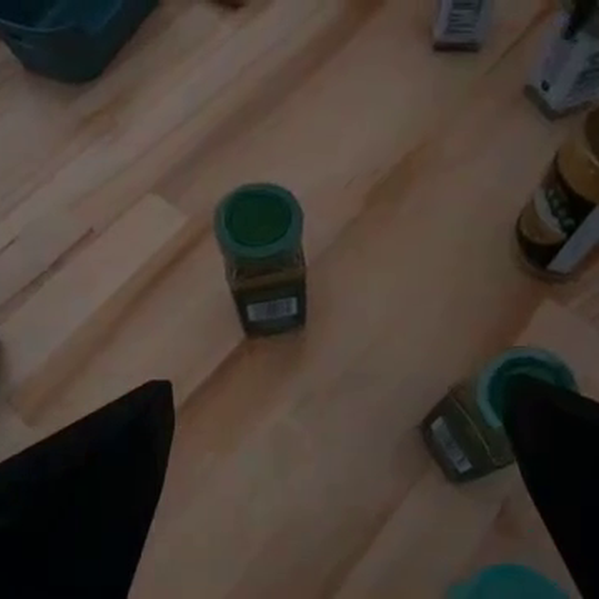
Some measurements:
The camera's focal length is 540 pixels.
From the image, the width of the lid at pixel (260, 210) is estimated at 4.3 cm.
The camera sees the lid at pixel (260, 210) at a depth of 27.5 cm.
